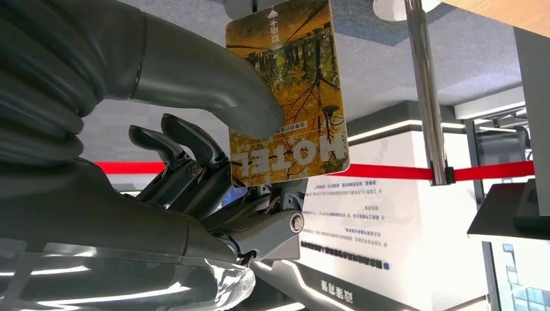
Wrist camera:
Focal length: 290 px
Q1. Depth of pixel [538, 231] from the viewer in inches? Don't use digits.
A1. twenty-six inches

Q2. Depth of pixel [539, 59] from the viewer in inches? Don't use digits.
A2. twenty-nine inches

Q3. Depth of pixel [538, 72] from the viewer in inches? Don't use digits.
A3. twenty-nine inches

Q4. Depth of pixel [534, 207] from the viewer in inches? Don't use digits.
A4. twenty-seven inches

